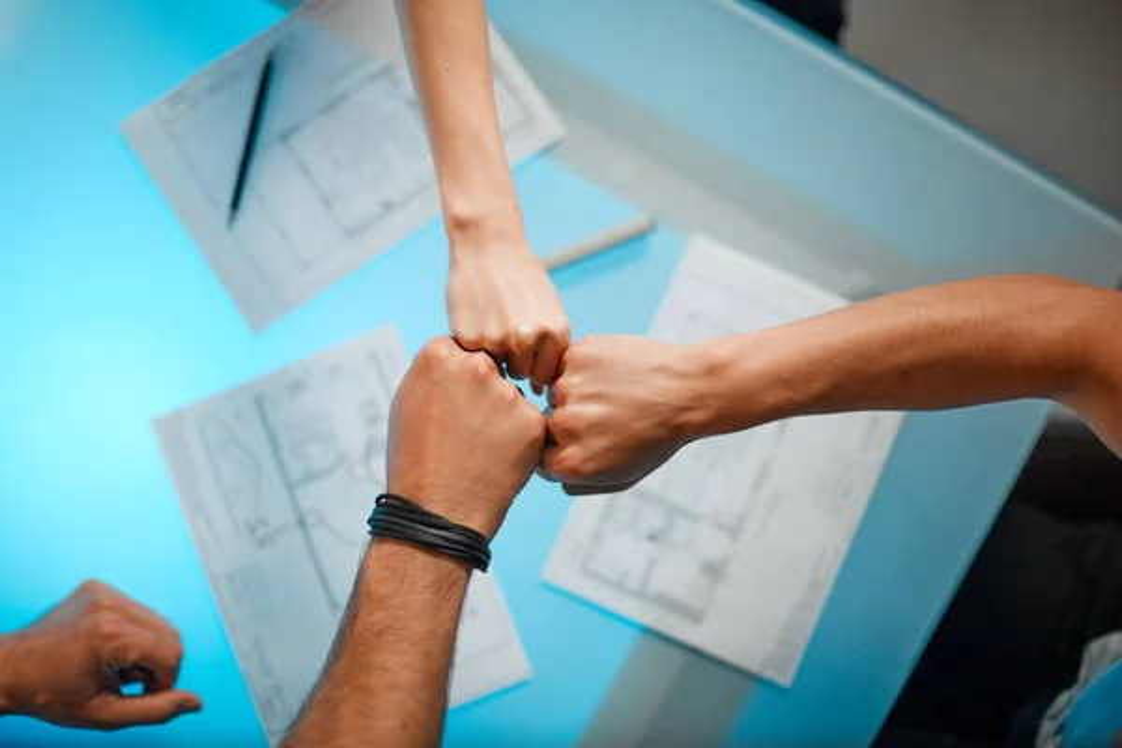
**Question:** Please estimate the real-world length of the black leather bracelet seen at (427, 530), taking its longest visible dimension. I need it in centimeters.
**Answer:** I'd guess 7.2 centimeters.

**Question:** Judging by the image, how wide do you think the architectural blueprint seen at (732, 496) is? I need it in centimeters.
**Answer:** About 19.9 centimeters.

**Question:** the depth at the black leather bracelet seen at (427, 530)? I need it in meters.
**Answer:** About 0.872 meters from the camera.

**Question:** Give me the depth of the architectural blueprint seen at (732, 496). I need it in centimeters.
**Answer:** Around 106.8 centimeters.

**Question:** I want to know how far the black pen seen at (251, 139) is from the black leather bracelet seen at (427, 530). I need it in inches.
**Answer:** Somewhere around 14.5 inches.

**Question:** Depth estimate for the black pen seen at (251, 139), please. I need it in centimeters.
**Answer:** It's 108.3 centimeters away.

